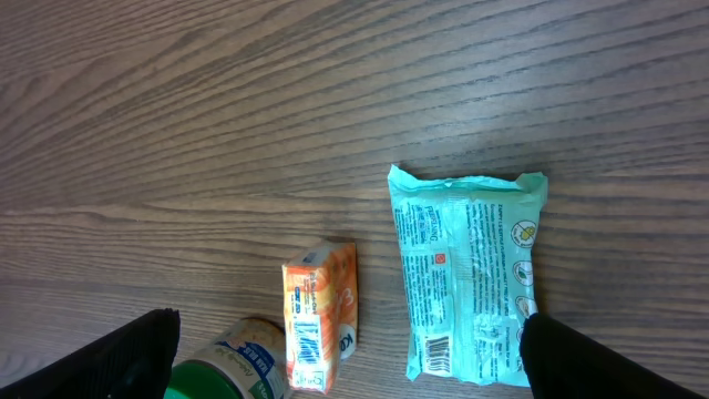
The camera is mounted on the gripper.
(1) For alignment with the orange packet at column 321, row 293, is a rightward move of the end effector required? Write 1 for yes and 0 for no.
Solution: 0
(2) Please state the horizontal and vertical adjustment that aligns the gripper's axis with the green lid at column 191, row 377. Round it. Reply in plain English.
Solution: The in-plane displacement from the gripper axis to the green lid at column 191, row 377 amounts to 9 cm to the left and 10 cm down.
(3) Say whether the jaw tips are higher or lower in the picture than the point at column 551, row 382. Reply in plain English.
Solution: The jaw tips are higher in the picture.
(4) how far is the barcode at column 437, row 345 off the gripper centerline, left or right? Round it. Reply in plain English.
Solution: Taken left-right from the claw, the barcode at column 437, row 345 is located 5 cm to the right.
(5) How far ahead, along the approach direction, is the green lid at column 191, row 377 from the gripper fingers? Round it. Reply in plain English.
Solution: To be level with the green lid at column 191, row 377, the gripper must still advance 7 cm.
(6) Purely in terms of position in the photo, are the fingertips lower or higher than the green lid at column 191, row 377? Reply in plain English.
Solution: In the photo, the fingertips appear higher than the green lid at column 191, row 377.
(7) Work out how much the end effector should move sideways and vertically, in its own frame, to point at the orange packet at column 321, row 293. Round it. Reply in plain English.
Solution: To line the gripper up with the orange packet at column 321, row 293 in its own frame, it should move 2 cm to the left and 5 cm down.
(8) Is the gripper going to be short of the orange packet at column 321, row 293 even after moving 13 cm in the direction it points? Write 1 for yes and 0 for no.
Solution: 0
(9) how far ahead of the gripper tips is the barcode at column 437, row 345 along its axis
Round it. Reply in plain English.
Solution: The axial distance from the jaws to the barcode at column 437, row 345 is 7 cm.
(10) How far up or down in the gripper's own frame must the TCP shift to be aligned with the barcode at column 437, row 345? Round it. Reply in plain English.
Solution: The TCP, moving up or down in the tool frame to center on the barcode at column 437, row 345, needs to go 8 cm down.
